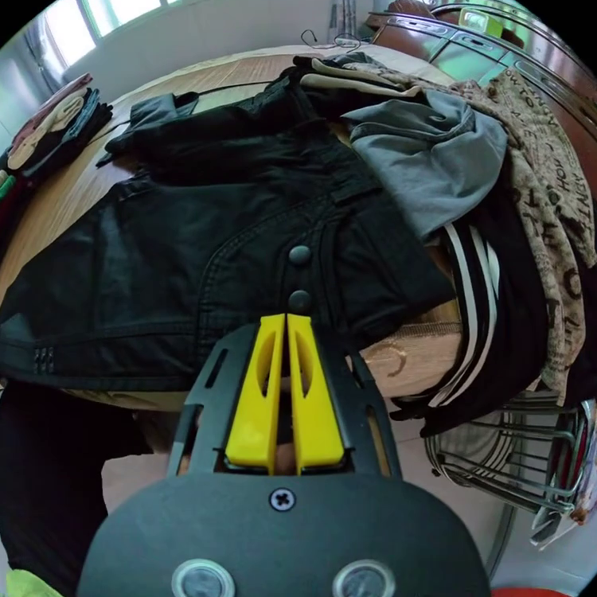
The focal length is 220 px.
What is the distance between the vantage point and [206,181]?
0.280 metres

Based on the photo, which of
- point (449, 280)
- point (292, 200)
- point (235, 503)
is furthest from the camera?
point (292, 200)

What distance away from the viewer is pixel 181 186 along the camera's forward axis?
279 millimetres

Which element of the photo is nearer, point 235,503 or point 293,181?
point 235,503

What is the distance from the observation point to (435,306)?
6.99 inches

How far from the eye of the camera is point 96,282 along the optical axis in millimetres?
235

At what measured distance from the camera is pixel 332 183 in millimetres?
254

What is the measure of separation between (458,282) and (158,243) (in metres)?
0.346

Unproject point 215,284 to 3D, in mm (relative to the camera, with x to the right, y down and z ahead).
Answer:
(-81, -15, 211)

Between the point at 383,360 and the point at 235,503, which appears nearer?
the point at 235,503

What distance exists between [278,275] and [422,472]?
100.5 cm

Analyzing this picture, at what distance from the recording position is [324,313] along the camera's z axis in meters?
0.184

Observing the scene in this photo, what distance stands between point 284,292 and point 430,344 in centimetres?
15.3

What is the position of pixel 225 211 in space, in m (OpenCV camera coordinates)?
(-0.085, -0.106, 0.251)

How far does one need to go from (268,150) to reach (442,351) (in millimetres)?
332

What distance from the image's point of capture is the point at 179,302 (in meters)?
0.212

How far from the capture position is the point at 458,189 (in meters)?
0.229

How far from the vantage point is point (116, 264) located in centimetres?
24.1

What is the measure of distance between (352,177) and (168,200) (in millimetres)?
240

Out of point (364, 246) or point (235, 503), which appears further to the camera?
point (364, 246)

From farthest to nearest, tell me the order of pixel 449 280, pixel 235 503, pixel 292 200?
pixel 292 200 > pixel 449 280 > pixel 235 503

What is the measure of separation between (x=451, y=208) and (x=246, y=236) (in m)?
0.235

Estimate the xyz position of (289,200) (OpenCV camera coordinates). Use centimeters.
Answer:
(-1.0, -11.4, 25.2)
